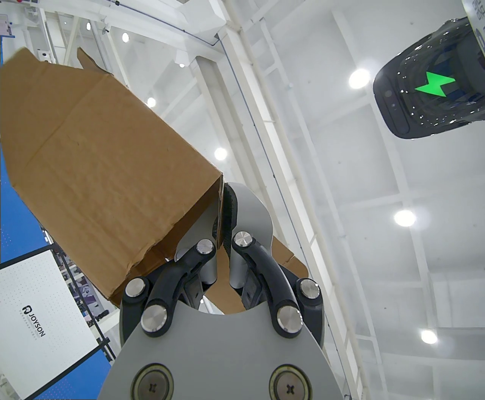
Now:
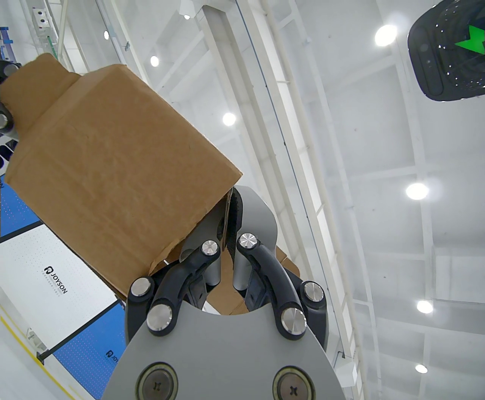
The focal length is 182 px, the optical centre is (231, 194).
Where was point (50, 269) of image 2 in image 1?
[29, 309]
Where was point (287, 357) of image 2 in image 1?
on the gripper
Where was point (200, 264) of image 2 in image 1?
on the gripper
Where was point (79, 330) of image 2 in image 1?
[55, 379]
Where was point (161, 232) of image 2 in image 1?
moved
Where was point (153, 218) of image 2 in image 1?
moved
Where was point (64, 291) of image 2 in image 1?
[42, 334]
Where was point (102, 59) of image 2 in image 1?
hidden
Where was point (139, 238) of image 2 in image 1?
moved
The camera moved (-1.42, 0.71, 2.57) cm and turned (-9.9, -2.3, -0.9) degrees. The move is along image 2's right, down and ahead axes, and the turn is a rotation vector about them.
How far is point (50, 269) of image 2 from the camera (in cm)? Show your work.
Match in image 1: (29, 309)
Lens distortion: too large to triangulate
Estimated depth: about 206.7 cm
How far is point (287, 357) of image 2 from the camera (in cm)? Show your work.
Match in image 1: it moves with the camera, so can't triangulate
Estimated depth: about 4.8 cm
